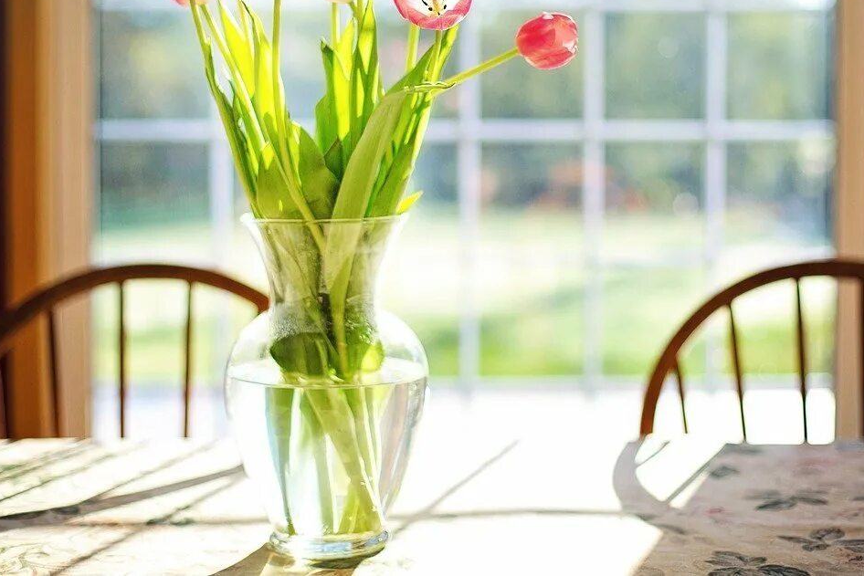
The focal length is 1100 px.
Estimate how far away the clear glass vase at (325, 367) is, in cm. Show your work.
Edges: (329, 221), (323, 562)
Physical size ~ 26.3 cm
Apparent size = sqrt((329 - 323)**2 + (562 - 221)**2) = 341 px
Distance = focal length * physical size / apparent size = 1100 * 26.3 / 341 = 84.8 cm
